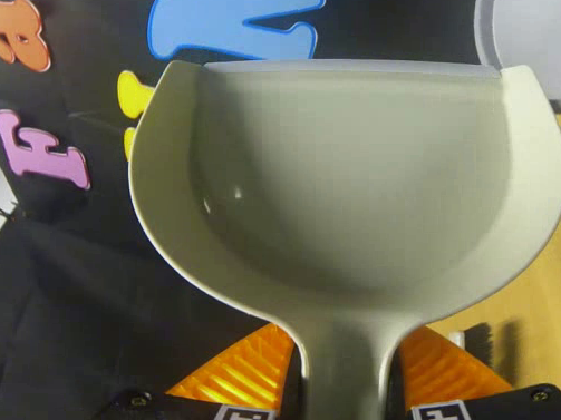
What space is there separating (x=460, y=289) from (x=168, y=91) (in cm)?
16.1

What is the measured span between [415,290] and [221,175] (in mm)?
101

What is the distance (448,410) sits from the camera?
0.221 feet

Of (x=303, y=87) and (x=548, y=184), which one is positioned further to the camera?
(x=303, y=87)

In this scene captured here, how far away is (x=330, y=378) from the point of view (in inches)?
4.07

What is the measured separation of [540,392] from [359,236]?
10.0 centimetres

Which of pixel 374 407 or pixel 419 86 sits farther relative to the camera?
pixel 419 86

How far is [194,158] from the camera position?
0.169m

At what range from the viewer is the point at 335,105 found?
15.6 cm

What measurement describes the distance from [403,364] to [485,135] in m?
0.115

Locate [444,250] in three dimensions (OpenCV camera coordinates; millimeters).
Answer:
(68, 20, 142)

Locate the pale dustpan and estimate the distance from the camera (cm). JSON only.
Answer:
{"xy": [352, 186], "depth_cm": 15.2}

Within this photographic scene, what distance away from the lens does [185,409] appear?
7.5cm

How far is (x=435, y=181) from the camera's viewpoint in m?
0.145

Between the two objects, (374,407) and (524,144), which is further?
(524,144)

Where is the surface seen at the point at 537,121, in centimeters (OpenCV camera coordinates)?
(10.7, -4.2, 12.3)

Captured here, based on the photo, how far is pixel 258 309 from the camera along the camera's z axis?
0.124 metres

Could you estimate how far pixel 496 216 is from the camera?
137 millimetres
